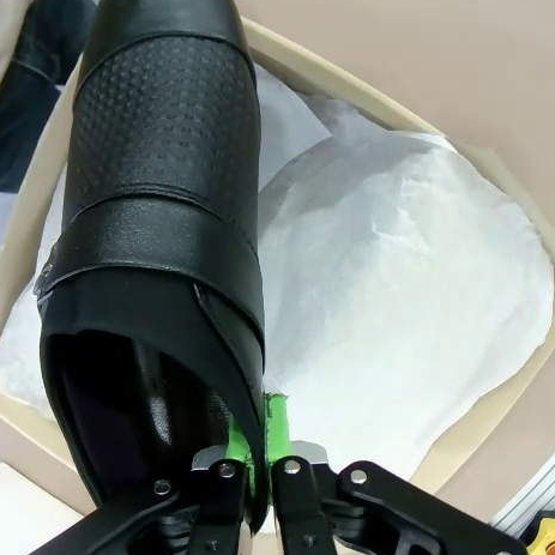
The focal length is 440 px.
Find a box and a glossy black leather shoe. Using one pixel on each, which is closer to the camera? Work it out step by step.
Box: pixel (308, 73), depth ≈ 23.2 cm
Glossy black leather shoe: pixel (151, 281), depth ≈ 10.5 cm
Comparison: 10.5 < 23.2
Closer: glossy black leather shoe
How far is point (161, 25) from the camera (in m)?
0.131
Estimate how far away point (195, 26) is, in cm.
13.4
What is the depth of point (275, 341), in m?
0.257
